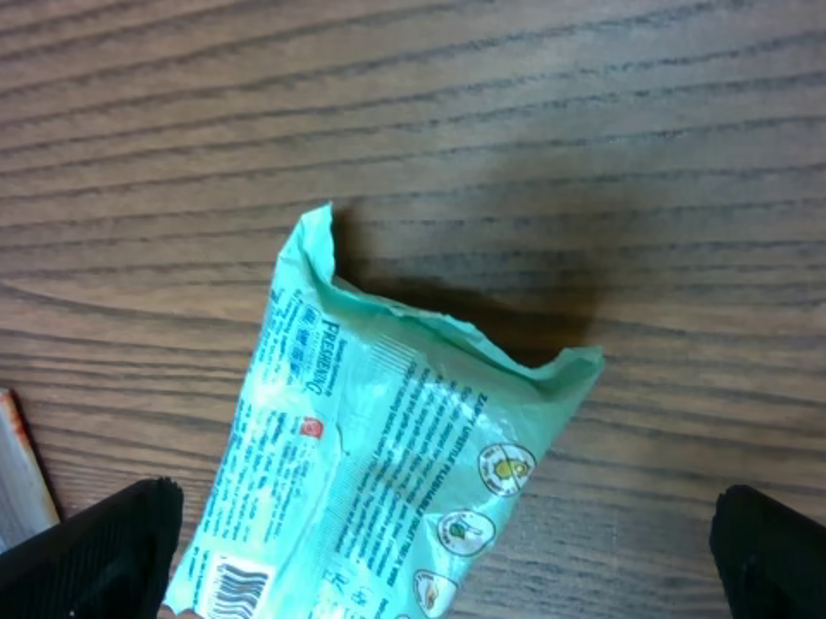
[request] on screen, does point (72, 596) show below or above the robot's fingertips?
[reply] below
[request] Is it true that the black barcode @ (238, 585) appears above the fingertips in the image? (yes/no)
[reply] no
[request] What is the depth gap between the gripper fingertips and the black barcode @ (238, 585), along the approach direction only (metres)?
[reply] 0.030
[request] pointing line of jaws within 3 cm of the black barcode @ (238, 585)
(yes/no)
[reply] no
